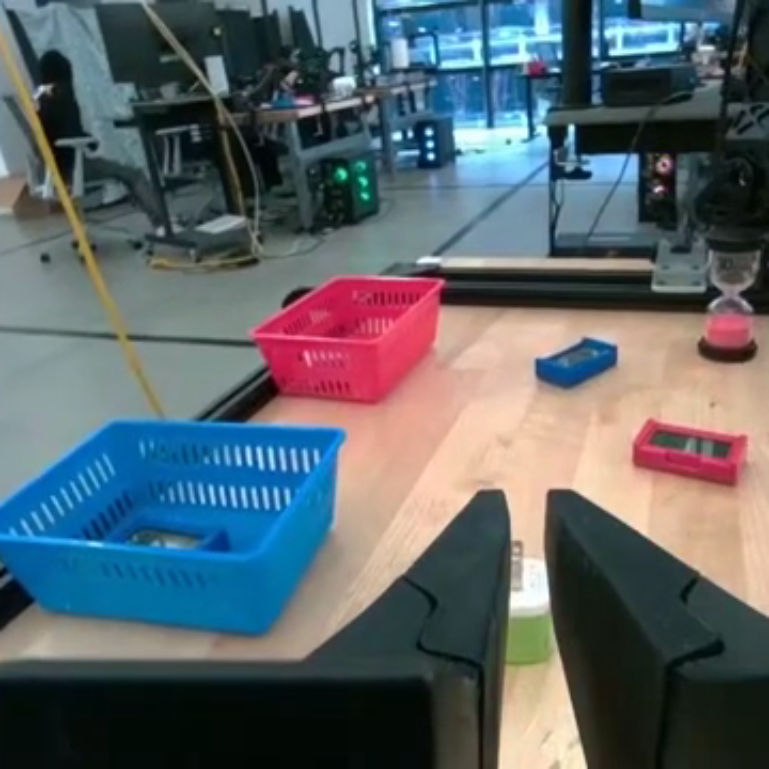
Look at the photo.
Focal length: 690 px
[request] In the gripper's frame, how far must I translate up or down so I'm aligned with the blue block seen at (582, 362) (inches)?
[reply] For the arm to point straight at the blue block seen at (582, 362), its up/down shift in the end effector's frame is 4.2 in down.
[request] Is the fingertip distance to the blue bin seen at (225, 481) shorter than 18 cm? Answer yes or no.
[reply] No
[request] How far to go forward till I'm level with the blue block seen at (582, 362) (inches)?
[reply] The forward offset of the blue block seen at (582, 362) from the gripper's fingertips along the gripper's pointing direction is 16.5 in.
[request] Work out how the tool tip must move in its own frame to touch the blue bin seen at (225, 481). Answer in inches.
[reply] The hand-frame displacement from the fingertips to the blue bin seen at (225, 481) is 5.8 in left, 5.2 in down and 10.5 in forward.
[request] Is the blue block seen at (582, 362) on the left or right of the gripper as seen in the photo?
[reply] The lateral correction needed for the blue block seen at (582, 362) is to the right.
